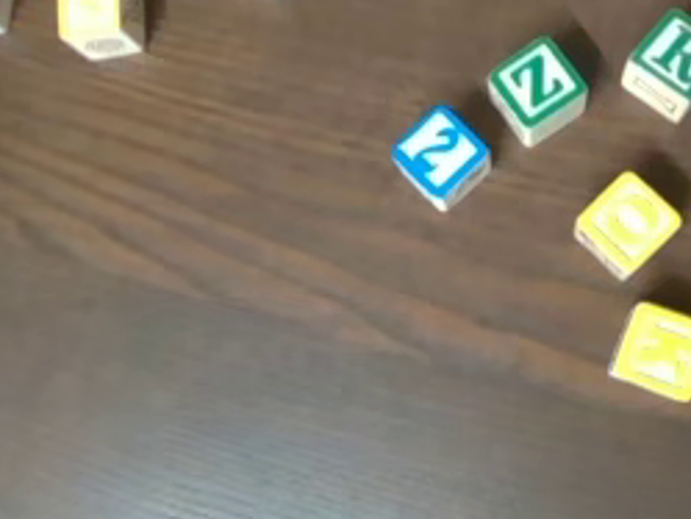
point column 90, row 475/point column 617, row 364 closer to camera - point column 617, row 364
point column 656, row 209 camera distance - 35.1 centimeters
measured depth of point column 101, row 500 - 41.1 centimeters
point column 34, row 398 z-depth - 42.4 centimeters
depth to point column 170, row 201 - 42.4 centimeters
